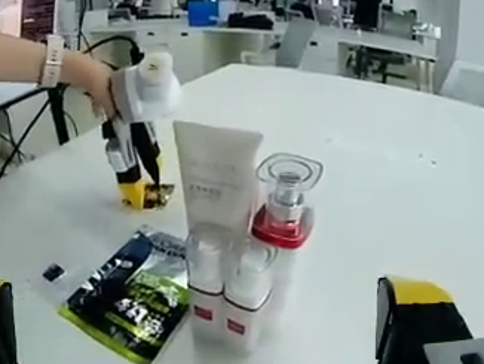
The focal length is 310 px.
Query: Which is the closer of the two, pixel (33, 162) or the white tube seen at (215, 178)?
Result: The white tube seen at (215, 178) is closer to the camera.
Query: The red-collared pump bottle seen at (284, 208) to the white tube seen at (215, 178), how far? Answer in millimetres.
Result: My estimate is 49 millimetres.
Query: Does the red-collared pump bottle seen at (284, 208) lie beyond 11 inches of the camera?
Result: nope
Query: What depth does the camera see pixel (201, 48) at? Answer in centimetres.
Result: I'd estimate 253.4 centimetres.
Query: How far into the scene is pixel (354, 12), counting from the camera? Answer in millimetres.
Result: Around 3330 millimetres.
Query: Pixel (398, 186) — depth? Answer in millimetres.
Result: Approximately 475 millimetres.
